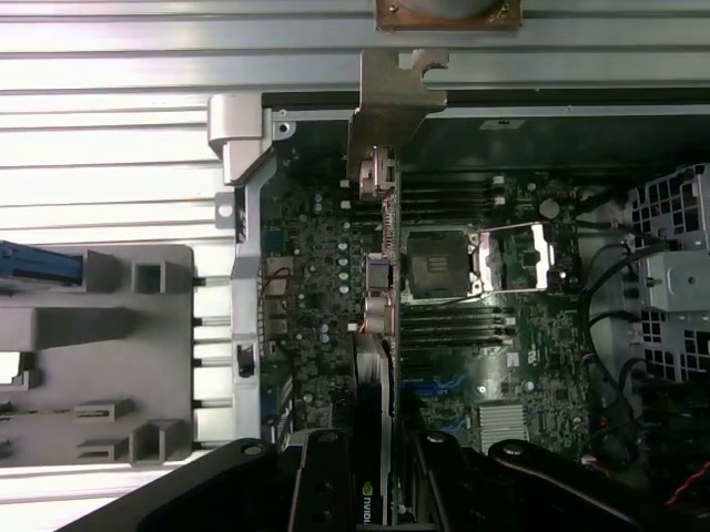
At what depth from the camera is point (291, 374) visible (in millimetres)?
397

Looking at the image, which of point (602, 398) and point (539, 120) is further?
point (602, 398)

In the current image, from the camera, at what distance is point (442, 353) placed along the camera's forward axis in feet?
1.36

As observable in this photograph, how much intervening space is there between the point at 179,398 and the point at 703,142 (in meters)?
0.52

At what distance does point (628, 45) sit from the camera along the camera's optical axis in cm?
46.9

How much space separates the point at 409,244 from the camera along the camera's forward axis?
422mm

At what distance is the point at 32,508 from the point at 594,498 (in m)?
0.51

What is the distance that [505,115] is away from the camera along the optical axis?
0.28 m

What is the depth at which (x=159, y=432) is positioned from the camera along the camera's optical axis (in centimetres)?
39.8

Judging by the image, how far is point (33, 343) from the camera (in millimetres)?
283

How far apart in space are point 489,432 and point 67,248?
44.8 cm

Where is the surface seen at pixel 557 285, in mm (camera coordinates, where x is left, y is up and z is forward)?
(-196, -14, 419)

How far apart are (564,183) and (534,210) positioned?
0.04m

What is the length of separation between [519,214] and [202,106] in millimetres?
341

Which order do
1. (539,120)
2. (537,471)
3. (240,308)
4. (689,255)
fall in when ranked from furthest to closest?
1. (689,255)
2. (539,120)
3. (240,308)
4. (537,471)

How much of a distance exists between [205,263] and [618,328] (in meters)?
0.42

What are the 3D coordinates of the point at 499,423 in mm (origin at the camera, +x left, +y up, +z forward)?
(-137, -144, 408)

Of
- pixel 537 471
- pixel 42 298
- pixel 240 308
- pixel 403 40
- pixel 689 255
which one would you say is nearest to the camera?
pixel 537 471

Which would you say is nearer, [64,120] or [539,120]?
[539,120]

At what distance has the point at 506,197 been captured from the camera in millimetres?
431

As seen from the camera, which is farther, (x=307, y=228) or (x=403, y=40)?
(x=403, y=40)

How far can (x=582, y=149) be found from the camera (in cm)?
37.2

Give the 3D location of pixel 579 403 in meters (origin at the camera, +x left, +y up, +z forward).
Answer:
(-0.217, -0.128, 0.417)
